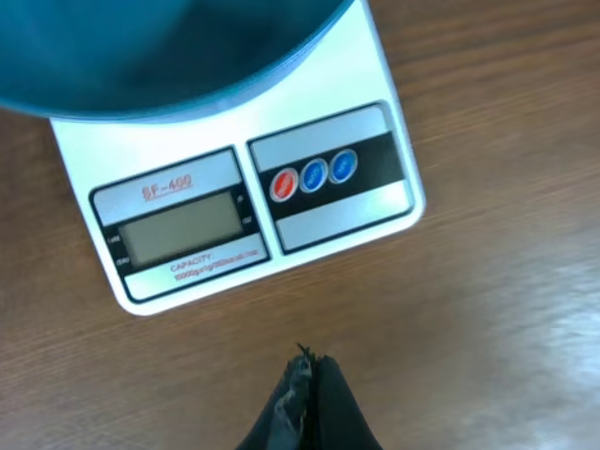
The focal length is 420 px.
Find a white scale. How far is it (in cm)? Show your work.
Pixel: (231, 194)
Edges: (84, 217), (400, 108)
Apparent size = √((400 - 84)² + (217 - 108)²) = 334 px
Real size ≈ 15.4 cm
Distance from the camera = focal length × real size / apparent size = 420 × 15.4 / 334 = 19.4 cm
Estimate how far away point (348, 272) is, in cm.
21.6
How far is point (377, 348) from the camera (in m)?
0.22
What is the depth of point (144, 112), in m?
0.11
